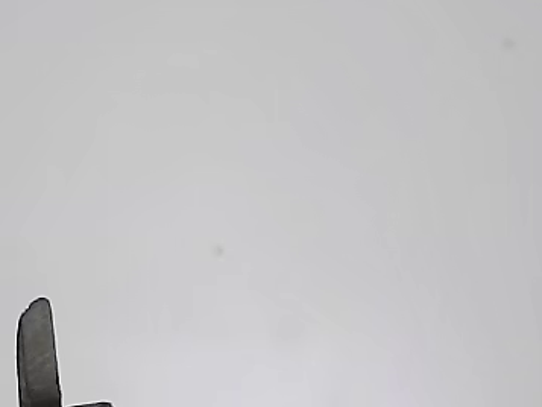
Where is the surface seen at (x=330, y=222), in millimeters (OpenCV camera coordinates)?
(18, 6, 313)

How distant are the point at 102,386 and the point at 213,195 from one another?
2.66 inches

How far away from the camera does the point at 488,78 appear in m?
0.335

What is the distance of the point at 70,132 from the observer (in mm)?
330

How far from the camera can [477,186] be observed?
1.040ft

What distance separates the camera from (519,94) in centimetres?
33.1

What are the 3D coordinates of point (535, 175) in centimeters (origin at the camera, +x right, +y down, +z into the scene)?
(8.3, -0.9, 31.8)

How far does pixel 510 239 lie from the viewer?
0.309 metres

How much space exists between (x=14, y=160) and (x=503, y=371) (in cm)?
16.5

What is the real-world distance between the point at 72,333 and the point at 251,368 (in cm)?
5.3

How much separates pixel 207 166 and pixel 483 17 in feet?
0.357

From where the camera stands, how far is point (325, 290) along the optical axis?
11.94 inches

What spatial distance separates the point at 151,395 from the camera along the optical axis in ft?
0.953

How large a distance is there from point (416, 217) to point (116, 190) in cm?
9.2

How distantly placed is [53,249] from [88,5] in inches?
3.65

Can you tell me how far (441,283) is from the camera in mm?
303

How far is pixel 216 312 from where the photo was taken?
0.988 ft

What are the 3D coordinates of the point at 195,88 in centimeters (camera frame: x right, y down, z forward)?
(-2.4, -3.7, 33.6)
